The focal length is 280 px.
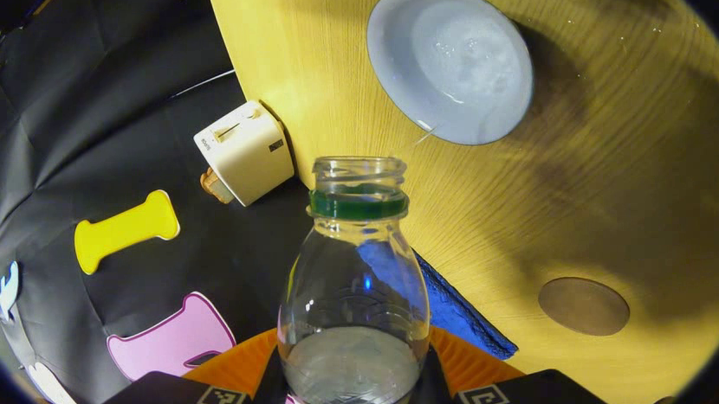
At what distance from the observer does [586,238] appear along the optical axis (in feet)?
0.398

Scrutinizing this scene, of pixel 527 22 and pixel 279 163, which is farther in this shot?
pixel 279 163

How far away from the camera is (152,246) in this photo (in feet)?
1.619

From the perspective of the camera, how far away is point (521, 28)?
0.075m

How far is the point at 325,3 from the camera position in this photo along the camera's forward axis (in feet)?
0.535

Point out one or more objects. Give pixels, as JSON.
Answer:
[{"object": "water bottle", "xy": [354, 317]}]

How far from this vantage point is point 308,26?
8.28 inches

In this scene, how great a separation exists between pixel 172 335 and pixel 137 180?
1.619ft

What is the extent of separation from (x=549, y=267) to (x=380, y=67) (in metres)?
0.190

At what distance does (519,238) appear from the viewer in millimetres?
182

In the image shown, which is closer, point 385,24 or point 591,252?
point 385,24

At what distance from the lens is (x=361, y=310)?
0.290 ft

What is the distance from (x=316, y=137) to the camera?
41.7 centimetres

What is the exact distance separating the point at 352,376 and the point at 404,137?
20.1cm

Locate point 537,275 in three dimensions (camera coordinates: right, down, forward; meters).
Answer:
(0.145, 0.068, 0.187)

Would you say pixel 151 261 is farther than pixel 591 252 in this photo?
Yes

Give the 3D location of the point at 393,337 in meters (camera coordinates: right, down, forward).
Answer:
(0.012, 0.055, 0.089)

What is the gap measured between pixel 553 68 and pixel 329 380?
0.160 meters
